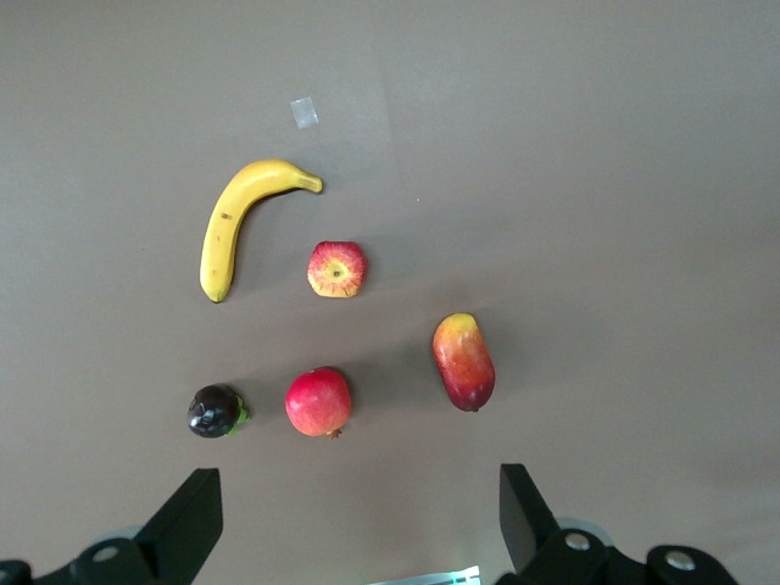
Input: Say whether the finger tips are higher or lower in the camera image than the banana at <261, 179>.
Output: Lower
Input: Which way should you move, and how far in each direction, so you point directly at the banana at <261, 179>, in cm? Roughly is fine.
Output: Left 13 cm, up 16 cm
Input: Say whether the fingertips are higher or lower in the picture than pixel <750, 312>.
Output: Lower
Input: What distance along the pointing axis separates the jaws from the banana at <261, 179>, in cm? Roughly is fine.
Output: 36 cm
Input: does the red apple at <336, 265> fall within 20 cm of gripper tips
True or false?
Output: False
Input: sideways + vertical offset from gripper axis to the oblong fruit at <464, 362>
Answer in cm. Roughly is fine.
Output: Right 9 cm, down 5 cm
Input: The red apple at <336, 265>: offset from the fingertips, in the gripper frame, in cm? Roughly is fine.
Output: Left 5 cm, up 7 cm, forward 35 cm
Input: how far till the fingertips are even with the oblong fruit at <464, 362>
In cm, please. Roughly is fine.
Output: 38 cm
